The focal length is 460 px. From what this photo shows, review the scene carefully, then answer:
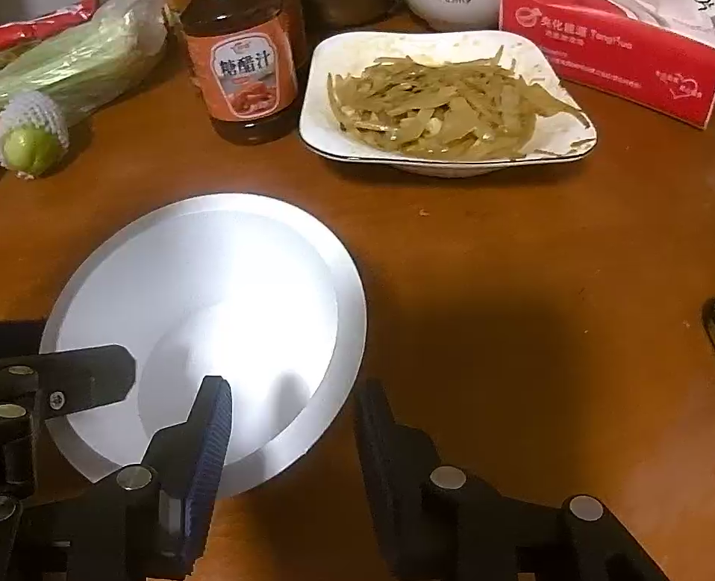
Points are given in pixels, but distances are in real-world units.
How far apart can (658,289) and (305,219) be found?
0.172m

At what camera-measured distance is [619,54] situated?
259 millimetres

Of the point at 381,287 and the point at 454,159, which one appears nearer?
the point at 381,287

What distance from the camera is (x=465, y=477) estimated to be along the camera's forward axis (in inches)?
3.23

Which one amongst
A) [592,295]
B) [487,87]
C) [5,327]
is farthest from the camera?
[487,87]

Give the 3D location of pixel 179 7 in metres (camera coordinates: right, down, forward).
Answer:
(-0.119, -0.198, 0.259)

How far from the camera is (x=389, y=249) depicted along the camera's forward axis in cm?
21.6

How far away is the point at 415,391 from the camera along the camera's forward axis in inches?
6.82

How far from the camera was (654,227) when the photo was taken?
0.215 metres

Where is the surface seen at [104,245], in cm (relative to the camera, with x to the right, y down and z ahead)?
(-9.5, -1.7, 15.4)

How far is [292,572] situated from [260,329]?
0.089m

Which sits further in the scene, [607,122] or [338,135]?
[607,122]

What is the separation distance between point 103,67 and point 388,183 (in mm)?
250

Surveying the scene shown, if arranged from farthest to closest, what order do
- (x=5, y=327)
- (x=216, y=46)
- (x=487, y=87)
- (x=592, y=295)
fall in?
(x=487, y=87), (x=216, y=46), (x=592, y=295), (x=5, y=327)

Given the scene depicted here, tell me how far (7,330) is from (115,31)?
10.98 inches

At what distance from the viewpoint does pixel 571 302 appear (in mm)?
191

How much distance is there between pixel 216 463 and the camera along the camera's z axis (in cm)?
9.1

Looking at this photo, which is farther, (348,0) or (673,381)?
(348,0)

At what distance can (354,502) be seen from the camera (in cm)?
14.9

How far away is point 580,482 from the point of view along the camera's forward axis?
0.477ft

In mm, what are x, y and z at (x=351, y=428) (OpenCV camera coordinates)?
(-2, 51, 166)

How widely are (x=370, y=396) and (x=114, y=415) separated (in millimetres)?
91

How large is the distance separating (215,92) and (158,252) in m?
0.133
